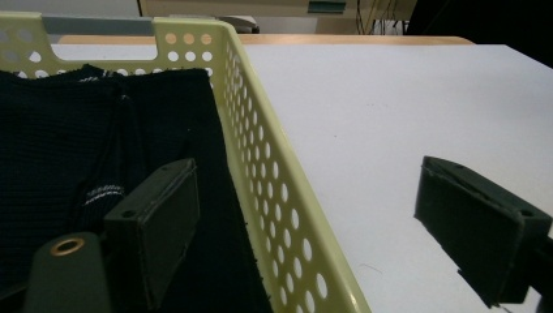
Next: the spot at pixel (449, 41) or the basket at (261, 162), which is closer to the camera? Answer: basket at (261, 162)
Next: the spot at pixel (404, 277) or the spot at pixel (44, 180), which is closer to the camera? Answer: spot at pixel (44, 180)
Next: the spot at pixel (218, 54) or the spot at pixel (354, 111), which is closer to the camera? Answer: spot at pixel (218, 54)
Next: the spot at pixel (483, 137) or the spot at pixel (81, 136), which is closer to the camera? Answer: spot at pixel (81, 136)
How far is the spot at pixel (81, 136) to the basket at (261, 162), in cm? Number only. Answer: 11.2
